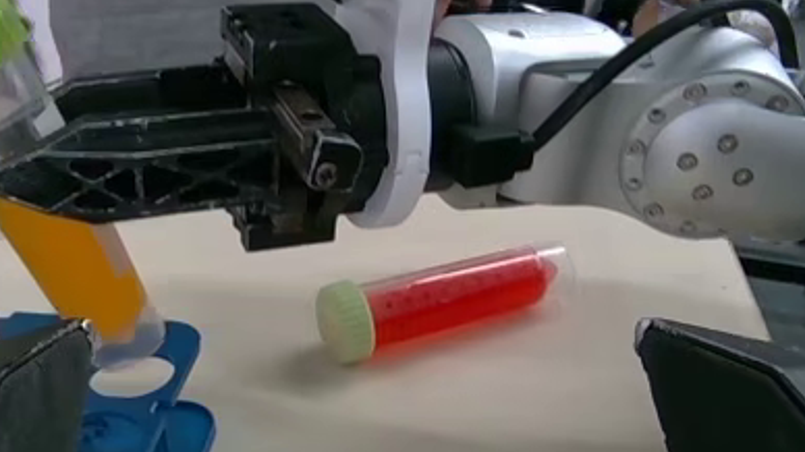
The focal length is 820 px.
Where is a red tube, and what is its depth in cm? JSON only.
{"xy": [436, 297], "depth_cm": 35.6}
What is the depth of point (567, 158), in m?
0.26
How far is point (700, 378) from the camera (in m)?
0.09
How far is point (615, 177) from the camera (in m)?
0.26
